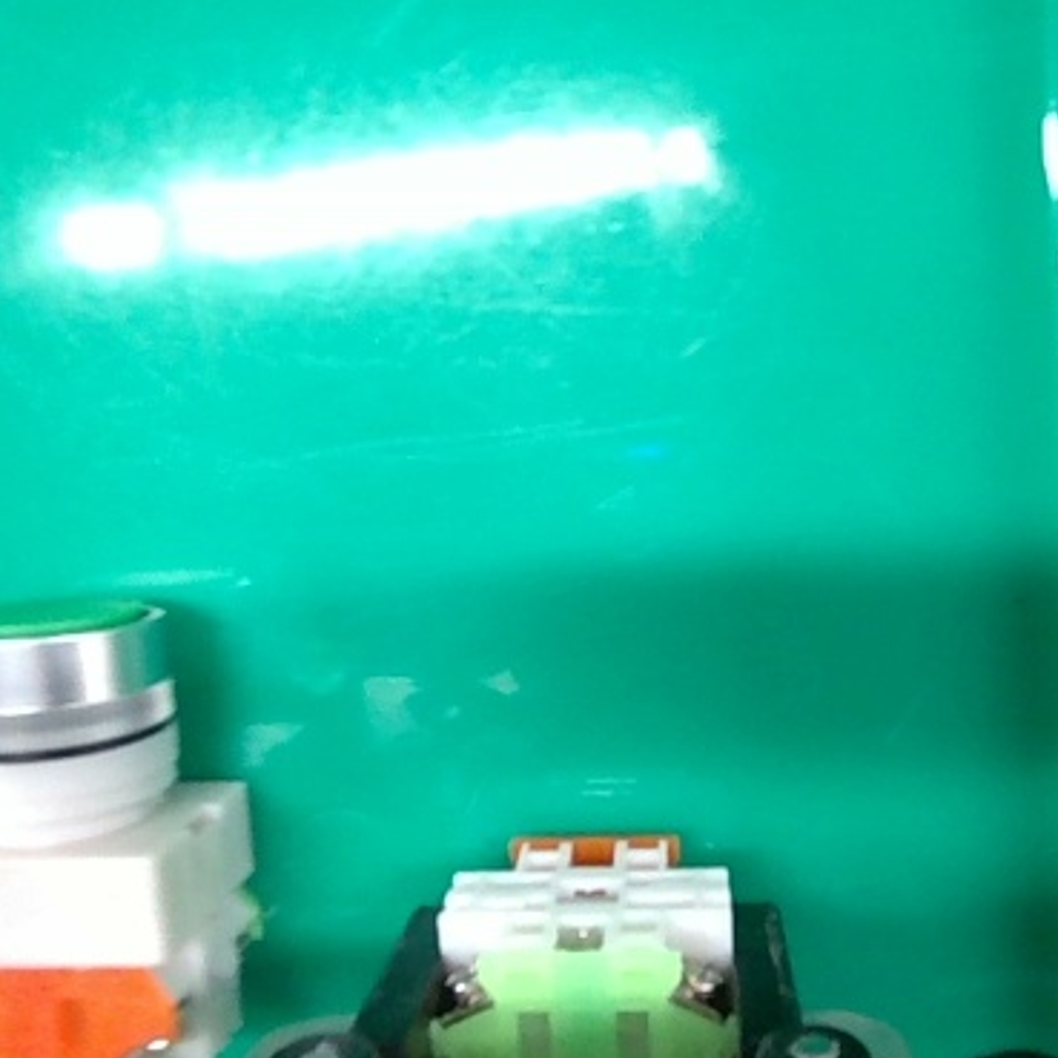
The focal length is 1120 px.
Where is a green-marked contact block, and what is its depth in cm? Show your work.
Location: (589, 999)
Opposite edges: (436, 1022), (734, 1018)
Size in the image = sqrt((734 - 436)^2 + (1022 - 1018)^2) = 298 px
Physical size ≈ 3.6 cm
Depth = focal length * physical size / size in the image = 1120 * 3.6 / 298 = 13.5 cm
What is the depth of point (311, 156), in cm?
15.0
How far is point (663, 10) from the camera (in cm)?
14.6
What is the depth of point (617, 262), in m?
0.151
